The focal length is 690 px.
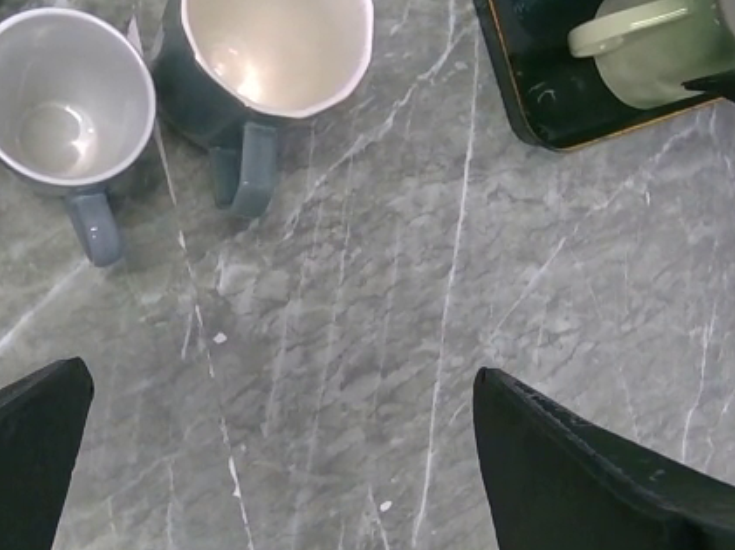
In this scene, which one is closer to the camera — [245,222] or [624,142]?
[245,222]

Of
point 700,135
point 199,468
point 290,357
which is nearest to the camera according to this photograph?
point 199,468

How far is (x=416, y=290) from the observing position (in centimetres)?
42.2

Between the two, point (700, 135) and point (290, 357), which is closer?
point (290, 357)

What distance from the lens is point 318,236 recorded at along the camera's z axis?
39.4cm

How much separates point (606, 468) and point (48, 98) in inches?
12.26

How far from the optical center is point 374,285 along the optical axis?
1.343 feet

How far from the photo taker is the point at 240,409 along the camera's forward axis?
36.8 centimetres

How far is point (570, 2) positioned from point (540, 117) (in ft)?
0.287

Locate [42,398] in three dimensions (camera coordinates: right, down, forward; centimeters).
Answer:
(-6.0, 2.3, 12.0)

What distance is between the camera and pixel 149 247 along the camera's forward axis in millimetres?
351

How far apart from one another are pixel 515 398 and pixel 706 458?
0.478 meters

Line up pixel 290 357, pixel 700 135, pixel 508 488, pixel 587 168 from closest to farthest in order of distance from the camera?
pixel 508 488 < pixel 290 357 < pixel 587 168 < pixel 700 135

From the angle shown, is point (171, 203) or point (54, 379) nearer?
point (54, 379)

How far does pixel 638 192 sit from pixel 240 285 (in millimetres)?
304

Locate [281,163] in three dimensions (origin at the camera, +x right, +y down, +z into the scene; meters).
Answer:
(-0.049, -0.063, 0.387)

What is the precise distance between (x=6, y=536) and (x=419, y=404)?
329 millimetres

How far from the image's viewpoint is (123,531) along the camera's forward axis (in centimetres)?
33.6

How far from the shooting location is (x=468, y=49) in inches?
17.69

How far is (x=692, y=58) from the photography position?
0.434 metres

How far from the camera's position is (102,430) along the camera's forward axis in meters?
0.334

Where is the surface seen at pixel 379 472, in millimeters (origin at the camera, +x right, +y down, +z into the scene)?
(7, 117, 404)

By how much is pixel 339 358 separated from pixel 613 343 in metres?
0.210
